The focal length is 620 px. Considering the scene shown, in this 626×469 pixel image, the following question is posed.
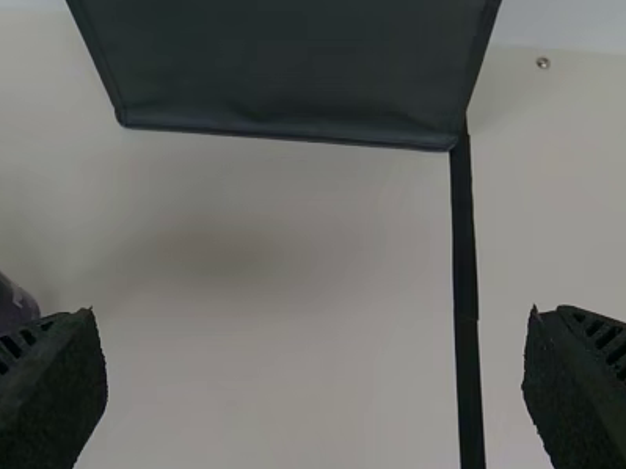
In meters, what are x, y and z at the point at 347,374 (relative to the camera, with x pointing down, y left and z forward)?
(0.101, -0.025, 0.440)

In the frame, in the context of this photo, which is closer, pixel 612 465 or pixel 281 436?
pixel 612 465

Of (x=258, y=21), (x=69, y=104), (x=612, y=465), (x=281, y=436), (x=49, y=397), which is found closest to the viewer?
(x=612, y=465)

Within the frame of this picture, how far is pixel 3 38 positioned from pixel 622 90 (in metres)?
0.581

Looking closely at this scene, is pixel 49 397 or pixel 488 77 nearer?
pixel 49 397

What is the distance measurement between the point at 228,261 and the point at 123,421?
5.51 inches

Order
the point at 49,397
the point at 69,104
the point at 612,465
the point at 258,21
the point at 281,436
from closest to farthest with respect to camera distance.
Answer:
the point at 612,465
the point at 49,397
the point at 281,436
the point at 258,21
the point at 69,104

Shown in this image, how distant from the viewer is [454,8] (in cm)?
41.7

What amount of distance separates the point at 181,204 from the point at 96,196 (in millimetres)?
69

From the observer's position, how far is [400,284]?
0.476 meters

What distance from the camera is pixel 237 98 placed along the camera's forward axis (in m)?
0.516

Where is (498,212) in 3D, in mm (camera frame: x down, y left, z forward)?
(-18, -155, 509)

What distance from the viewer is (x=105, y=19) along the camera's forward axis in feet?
1.497

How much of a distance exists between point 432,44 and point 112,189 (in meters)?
0.277

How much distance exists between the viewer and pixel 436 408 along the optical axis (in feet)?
1.399

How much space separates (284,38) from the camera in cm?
45.5

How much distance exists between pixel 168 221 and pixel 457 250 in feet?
0.762

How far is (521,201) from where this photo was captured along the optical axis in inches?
20.25

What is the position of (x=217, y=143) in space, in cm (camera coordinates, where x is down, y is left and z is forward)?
(-7.7, 8.1, 54.3)

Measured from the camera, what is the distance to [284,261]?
48.6 centimetres

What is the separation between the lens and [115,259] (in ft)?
1.599

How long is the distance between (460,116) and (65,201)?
0.329 m
